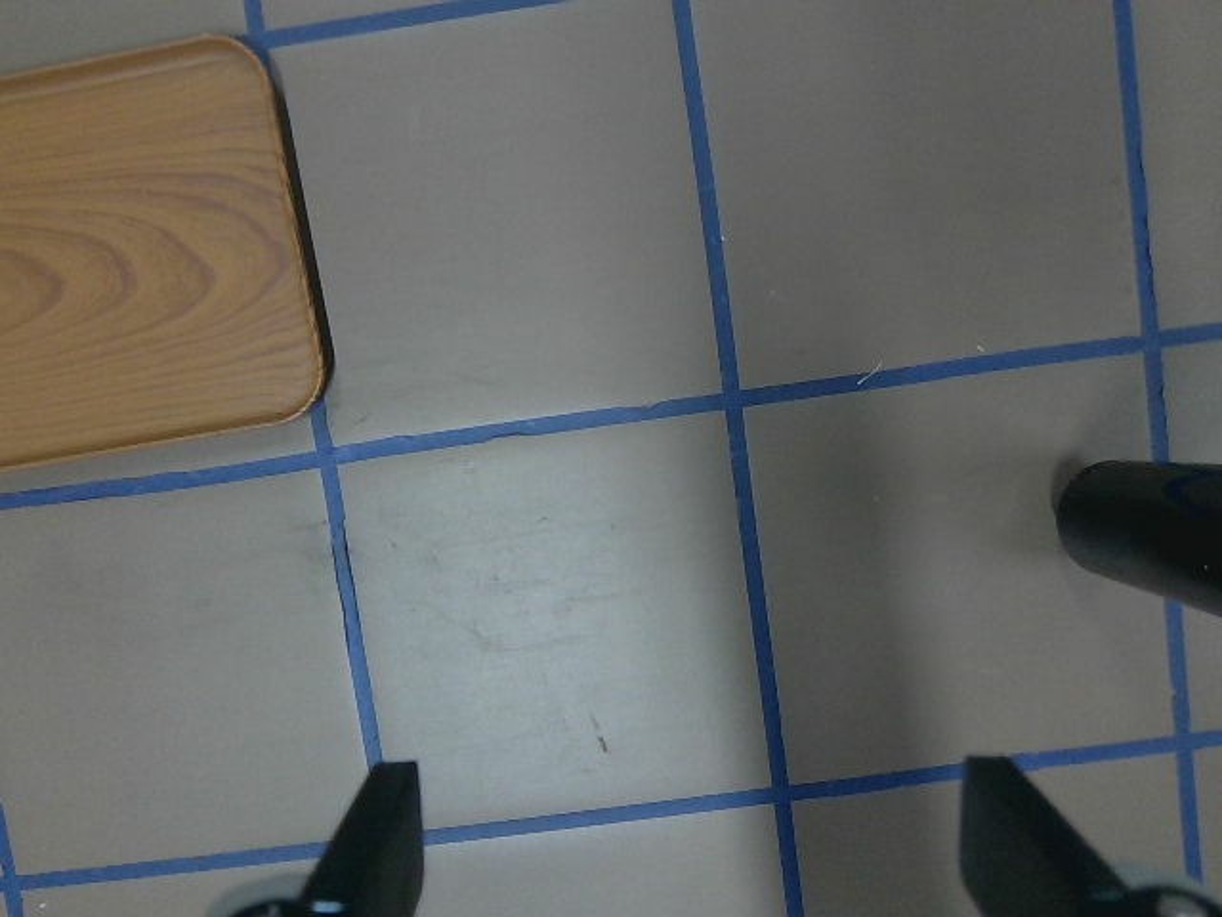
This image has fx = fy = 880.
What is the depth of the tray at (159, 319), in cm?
50.1
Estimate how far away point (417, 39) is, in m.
0.50
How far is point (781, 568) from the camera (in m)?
0.52
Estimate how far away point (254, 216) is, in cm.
50.7
